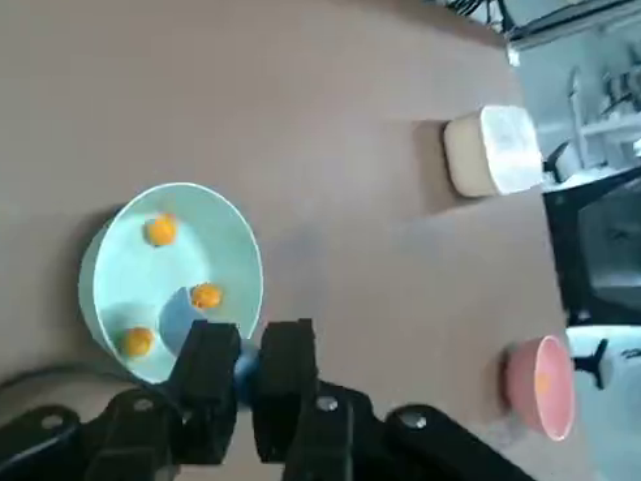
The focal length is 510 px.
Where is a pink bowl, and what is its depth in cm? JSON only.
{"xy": [528, 381], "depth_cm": 65.9}
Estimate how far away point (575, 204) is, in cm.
161.0
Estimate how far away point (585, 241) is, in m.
1.63
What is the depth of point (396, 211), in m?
0.57
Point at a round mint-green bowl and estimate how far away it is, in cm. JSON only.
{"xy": [130, 276], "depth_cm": 32.2}
